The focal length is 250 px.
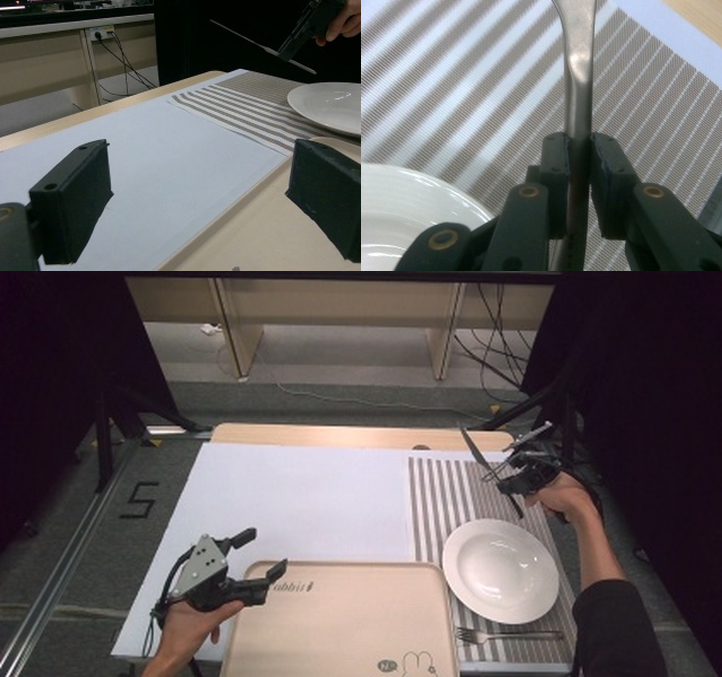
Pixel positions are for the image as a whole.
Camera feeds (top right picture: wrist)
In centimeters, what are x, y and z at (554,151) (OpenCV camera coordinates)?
(0.4, 0.5, 8.0)

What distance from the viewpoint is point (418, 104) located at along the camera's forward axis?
18.6 centimetres

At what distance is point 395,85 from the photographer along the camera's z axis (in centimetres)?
18.8

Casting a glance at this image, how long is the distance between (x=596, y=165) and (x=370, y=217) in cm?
14.5

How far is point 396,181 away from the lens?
0.146 metres

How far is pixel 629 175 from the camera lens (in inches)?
2.72

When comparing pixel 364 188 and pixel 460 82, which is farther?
pixel 460 82

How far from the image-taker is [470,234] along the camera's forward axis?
0.059 m

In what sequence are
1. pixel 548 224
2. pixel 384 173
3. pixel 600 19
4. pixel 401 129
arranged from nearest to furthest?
pixel 548 224
pixel 384 173
pixel 401 129
pixel 600 19

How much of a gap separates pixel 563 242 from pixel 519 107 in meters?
0.119

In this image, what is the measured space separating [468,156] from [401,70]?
8.3 centimetres

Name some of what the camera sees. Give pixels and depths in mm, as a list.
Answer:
- steel shaft (576, 73): 81 mm

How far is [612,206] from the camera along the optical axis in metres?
0.070

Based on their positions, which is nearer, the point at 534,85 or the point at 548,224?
the point at 548,224

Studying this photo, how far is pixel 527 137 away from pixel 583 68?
11.2cm

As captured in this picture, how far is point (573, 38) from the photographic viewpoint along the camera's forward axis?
80 mm

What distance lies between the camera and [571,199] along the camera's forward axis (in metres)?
0.089

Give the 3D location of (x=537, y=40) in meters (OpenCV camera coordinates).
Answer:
(-0.003, -0.078, 0.201)
